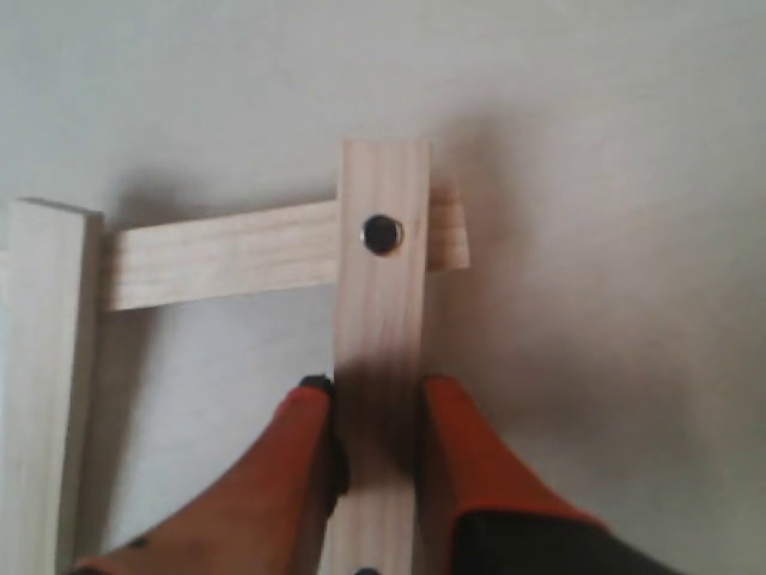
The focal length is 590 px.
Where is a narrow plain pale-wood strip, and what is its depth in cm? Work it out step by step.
Location: (384, 174)
Endpoints: (336, 355), (419, 358)
Apparent span = √((419 − 336)² + (358 − 355)²) = 83 px
True span ≈ 1.5 cm
Depth = focal length × true span / apparent span = 590 × 1.5 / 83 = 10.7 cm
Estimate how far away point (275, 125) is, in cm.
13.9
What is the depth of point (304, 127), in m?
0.14
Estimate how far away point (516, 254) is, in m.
0.13
